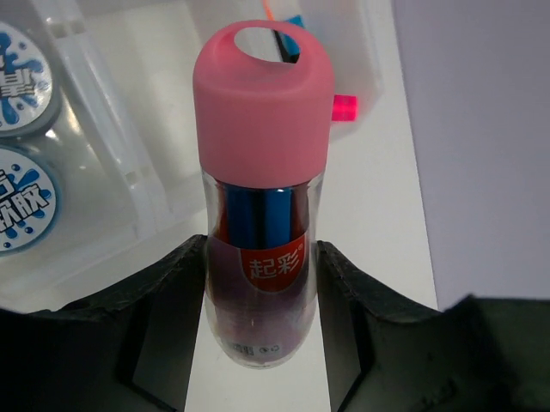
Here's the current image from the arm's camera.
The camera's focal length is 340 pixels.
So how far away from us is pixel (216, 322) in this picture? I need it in centimetres.
Answer: 14.3
I'd like the distance from the camera to the pink-capped tube located at (262, 197). I need it in centimetres.
Answer: 10.5
Tell me the distance between the pink-capped tube located at (262, 197) and the white divided tray located at (112, 129). I need it in centimetres.
Answer: 14.5
Tell me the distance from the viewpoint to the white divided tray located at (112, 129). I need it in centimetres.
Answer: 20.5
